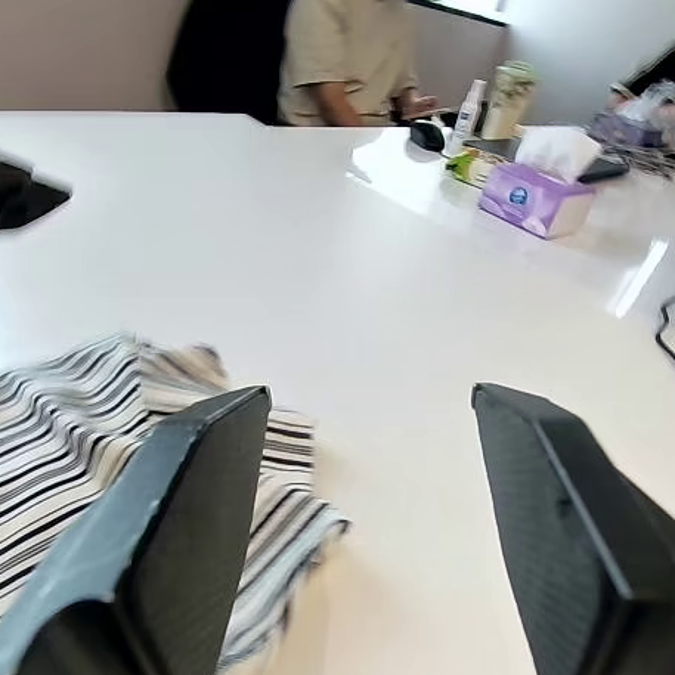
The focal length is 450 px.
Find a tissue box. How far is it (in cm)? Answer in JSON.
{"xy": [548, 208], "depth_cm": 61.2}
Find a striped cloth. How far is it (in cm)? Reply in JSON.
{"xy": [11, 454], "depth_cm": 21.6}
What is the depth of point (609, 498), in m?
0.060
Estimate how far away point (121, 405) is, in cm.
24.3
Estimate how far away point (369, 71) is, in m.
1.381
